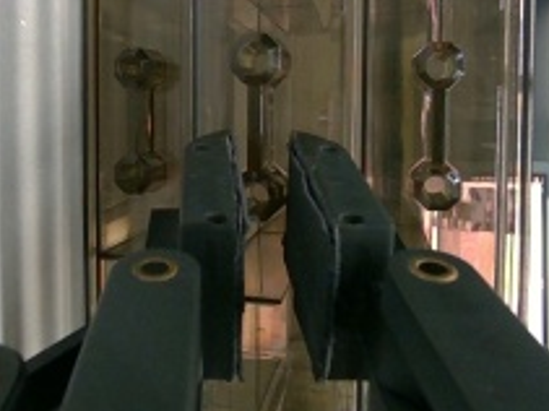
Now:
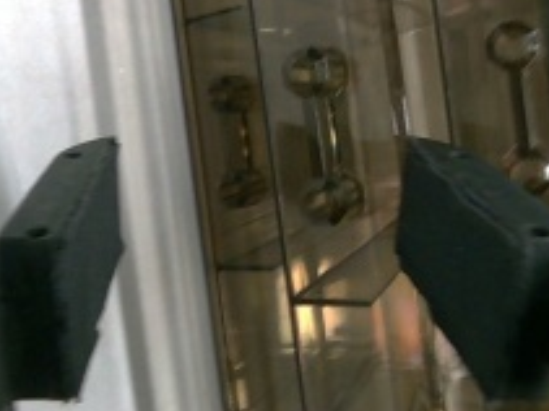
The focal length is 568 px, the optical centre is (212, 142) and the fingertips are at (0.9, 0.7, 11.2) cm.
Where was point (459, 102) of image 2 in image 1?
[382, 111]
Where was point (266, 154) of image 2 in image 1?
[176, 139]
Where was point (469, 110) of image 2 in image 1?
[394, 121]
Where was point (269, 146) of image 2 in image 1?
[187, 131]
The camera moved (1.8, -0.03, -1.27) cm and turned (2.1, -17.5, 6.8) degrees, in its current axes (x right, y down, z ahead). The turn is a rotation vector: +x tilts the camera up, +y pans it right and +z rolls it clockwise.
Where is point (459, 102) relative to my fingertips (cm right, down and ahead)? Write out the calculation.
In image 1: (382, 111)
Lens distortion: small
With the camera's turn undone = (382, 111) rotated by (-2.1, 17.5, -6.8) degrees = (592, 94)
Disparity in x = 592 - 459 = 133 px
Pixels from centre = 592 - 212 = 380 px
Depth = (focal length * move right - pixels from centre * move ahead) / disparity = (568 * 1.8 - 380 * (-1.27)) / 133 = (1022.4 - (-482.6)) / 133 = 1505 / 133 = 11.3 cm
Right of the camera = (x - centre x) * depth / focal length = (459 - 212) * 11.3 / 568 = 4.9 cm
Down from the camera = (y - centre y) * depth / focal length = (102 - 142) * 11.3 / 568 = -0.8 cm
From the fingertips = (right, down, depth) - fingertips = (4.9, -0.8, 11.3) - (0.9, 0.7, 11.2) = (4.0, -1.5, 0.1) cm
Between the fingers? maybe
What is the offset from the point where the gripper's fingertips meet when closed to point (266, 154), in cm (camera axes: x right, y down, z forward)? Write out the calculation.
In image 1: (176, 139)
Lens distortion: small
With the camera's turn undone = (176, 139) rotated by (-2.1, 17.5, -6.8) degrees = (353, 154)
Disparity in x = 353 - 266 = 87 px
Pixels from centre = 353 - 212 = 141 px
Depth = (focal length * move right - pixels from centre * move ahead) / disparity = (568 * 1.8 - 141 * (-1.27)) / 87 = (1022.4 - (-179.07)) / 87 = 1201.47 / 87 = 13.8 cm
Right of the camera = (x - centre x) * depth / focal length = (266 - 212) * 13.8 / 568 = 1.3 cm
Down from the camera = (y - centre y) * depth / focal length = (154 - 142) * 13.8 / 568 = 0.3 cm
From the fingertips = (right, down, depth) - fingertips = (1.3, 0.3, 13.8) - (0.9, 0.7, 11.2) = (0.4, -0.4, 2.6) cm
Between the fingers? no
